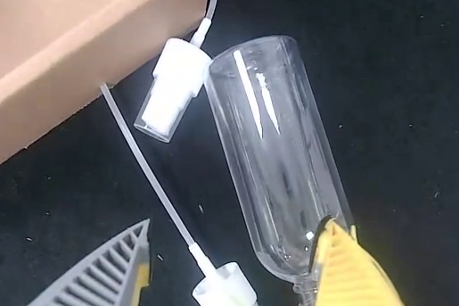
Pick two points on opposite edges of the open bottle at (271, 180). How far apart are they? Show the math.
Actual size ≈ 4.2 cm
Endpoints: (236, 192), (334, 161)
Size in pixels = √((334 - 236)² + (192 - 161)²) = 103 px
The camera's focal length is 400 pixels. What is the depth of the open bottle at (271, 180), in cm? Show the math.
Depth = focal length × actual size / size in pixels = 400 × 4.2 / 103 = 16.3 cm
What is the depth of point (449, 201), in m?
0.199
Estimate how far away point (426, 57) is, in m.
0.210
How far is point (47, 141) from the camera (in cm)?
20.1
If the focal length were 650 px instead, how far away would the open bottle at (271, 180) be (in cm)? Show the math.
Depth = focal length × actual size / size in pixels = 650 × 4.2 / 103 = 26.5 cm
